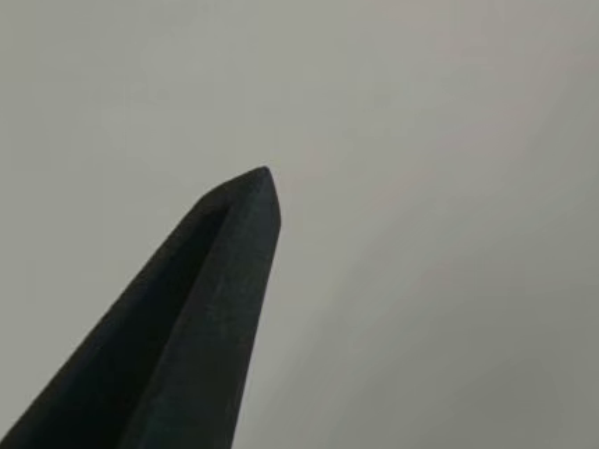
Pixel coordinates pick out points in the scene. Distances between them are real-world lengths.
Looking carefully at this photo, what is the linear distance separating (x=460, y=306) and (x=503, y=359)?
0.061 feet

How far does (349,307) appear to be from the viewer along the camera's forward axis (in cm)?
23.9

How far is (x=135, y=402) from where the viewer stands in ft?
0.306

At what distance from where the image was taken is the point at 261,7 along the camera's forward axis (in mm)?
246

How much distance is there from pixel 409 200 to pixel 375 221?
0.41 inches

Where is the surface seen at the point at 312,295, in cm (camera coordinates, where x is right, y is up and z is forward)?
(0.4, -1.8, 24.0)

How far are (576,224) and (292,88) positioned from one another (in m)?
0.084

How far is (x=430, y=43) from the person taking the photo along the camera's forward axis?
0.244 m

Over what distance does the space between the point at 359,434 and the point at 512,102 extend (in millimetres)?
98

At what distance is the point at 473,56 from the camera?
0.243 metres

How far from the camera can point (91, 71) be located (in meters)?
0.246

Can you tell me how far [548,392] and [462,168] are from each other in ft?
0.214

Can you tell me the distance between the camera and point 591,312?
0.237 m

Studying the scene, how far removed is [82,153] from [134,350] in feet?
0.508

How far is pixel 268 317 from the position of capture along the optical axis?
0.786 feet

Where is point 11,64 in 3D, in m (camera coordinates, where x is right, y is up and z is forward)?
(-0.068, 0.039, 0.247)

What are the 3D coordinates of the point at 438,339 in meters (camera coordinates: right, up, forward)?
(0.037, -0.031, 0.238)

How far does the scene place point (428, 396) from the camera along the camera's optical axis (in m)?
0.237
